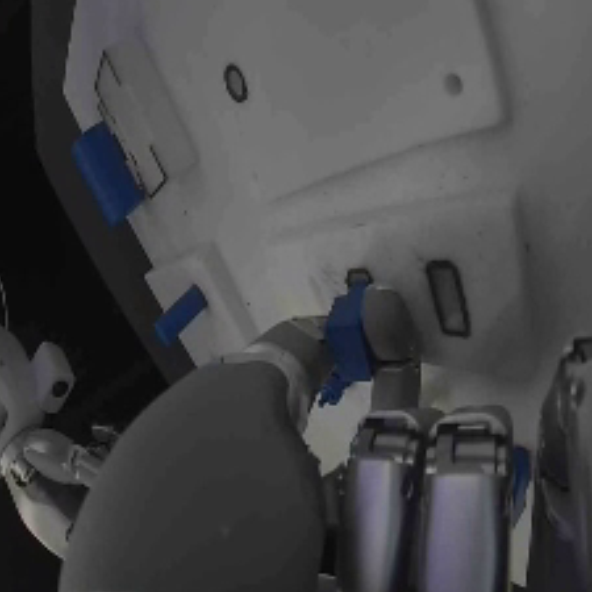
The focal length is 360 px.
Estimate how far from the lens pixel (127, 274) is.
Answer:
around 0.448 metres
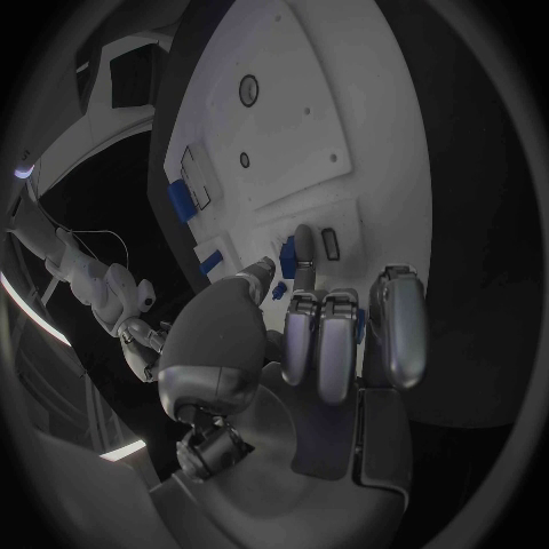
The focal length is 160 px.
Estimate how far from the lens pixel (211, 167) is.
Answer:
around 0.164 metres
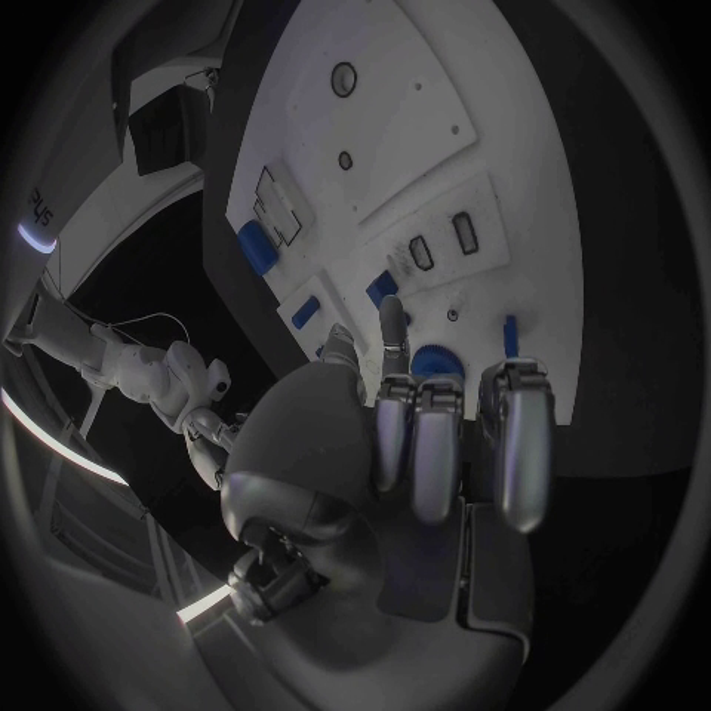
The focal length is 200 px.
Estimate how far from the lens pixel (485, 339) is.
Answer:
around 0.153 metres
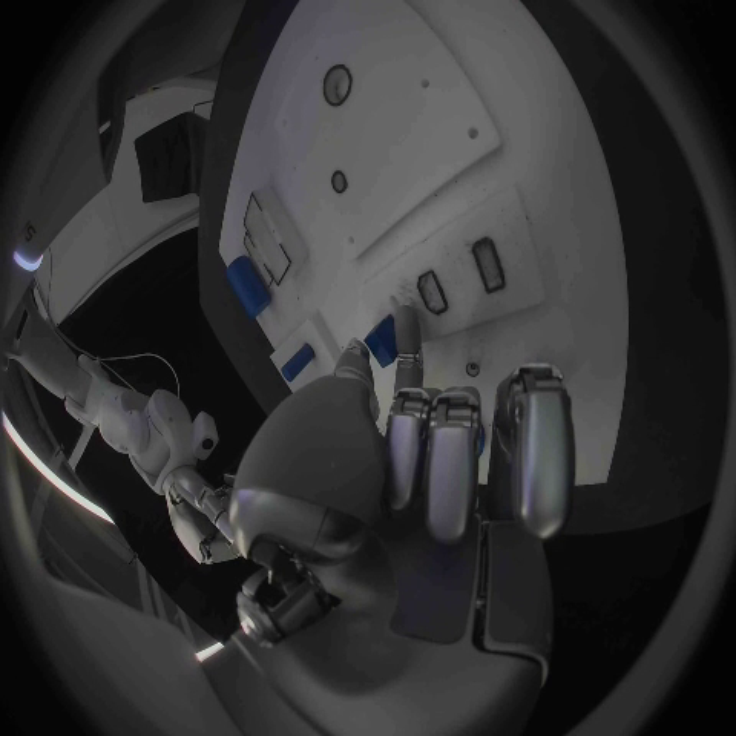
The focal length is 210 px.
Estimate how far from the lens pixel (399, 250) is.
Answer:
around 0.124 metres
